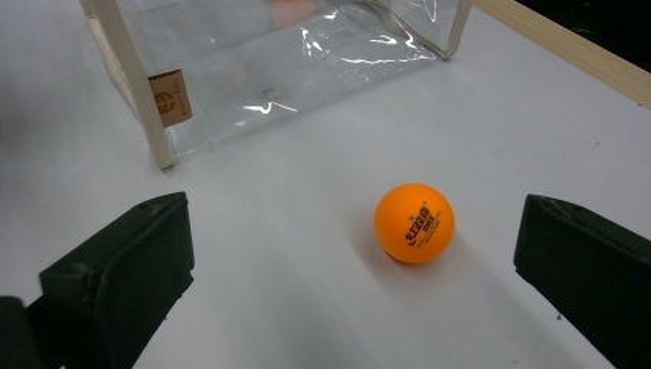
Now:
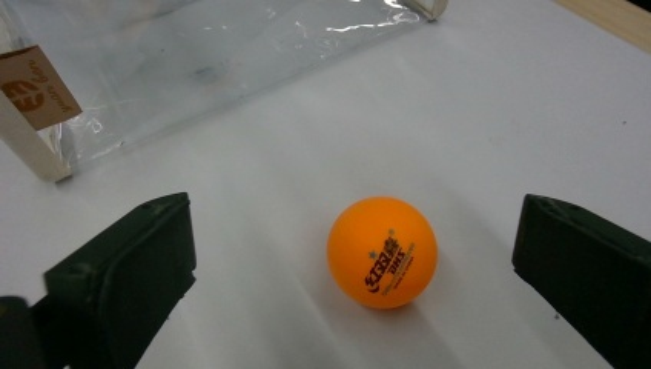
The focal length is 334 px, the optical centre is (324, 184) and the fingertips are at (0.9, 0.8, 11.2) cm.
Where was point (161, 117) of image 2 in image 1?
[238, 124]
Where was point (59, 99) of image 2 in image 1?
[182, 106]
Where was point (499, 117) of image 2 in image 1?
[500, 136]
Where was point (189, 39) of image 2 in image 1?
[255, 66]
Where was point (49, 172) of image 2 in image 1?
[163, 160]
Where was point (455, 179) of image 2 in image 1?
[466, 180]
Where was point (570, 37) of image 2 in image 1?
[555, 76]
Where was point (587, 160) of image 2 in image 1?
[569, 171]
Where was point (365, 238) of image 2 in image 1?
[405, 207]
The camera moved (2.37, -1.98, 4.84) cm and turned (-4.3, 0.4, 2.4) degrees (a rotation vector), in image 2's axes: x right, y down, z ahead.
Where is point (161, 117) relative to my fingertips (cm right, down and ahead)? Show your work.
Match in image 1: (238, 124)
Lens distortion: small
Without the rotation = (238, 124) rotated by (4.3, -0.4, -2.4) degrees = (231, 101)
Disparity in x = 231 - 161 = 70 px
Pixels from centre = 231 - 324 = -93 px
Depth = (focal length · move right - pixels from centre · move ahead) / disparity = (334 · 2.37 - (-93) · 4.84) / 70 = (791.58 - (-450.12)) / 70 = 1241.7 / 70 = 17.7 cm
Right of the camera = (x - centre x) · depth / focal length = (161 - 324) · 17.7 / 334 = -8.6 cm
Down from the camera = (y - centre y) · depth / focal length = (117 - 184) · 17.7 / 334 = -3.6 cm
From the fingertips = (right, down, depth) - fingertips = (-8.6, -3.6, 17.7) - (0.9, 0.8, 11.2) = (-9.5, -4.4, 6.5) cm
Between the fingers? no
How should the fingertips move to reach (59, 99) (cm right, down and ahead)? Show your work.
Match in image 1: (182, 106)
Lens distortion: small
Without the rotation = (182, 106) rotated by (4.3, -0.4, -2.4) degrees = (173, 85)
Disparity in x = 173 - 59 = 114 px
Pixels from centre = 173 - 324 = -151 px
Depth = (focal length · move right - pixels from centre · move ahead) / disparity = (334 · 2.37 - (-151) · 4.84) / 114 = (791.58 - (-730.84)) / 114 = 1522.42 / 114 = 13.4 cm
Right of the camera = (x - centre x) · depth / focal length = (59 - 324) · 13.4 / 334 = -10.6 cm
Down from the camera = (y - centre y) · depth / focal length = (99 - 184) · 13.4 / 334 = -3.4 cm
From the fingertips = (right, down, depth) - fingertips = (-10.6, -3.4, 13.4) - (0.9, 0.8, 11.2) = (-11.5, -4.2, 2.2) cm
Between the fingers? no
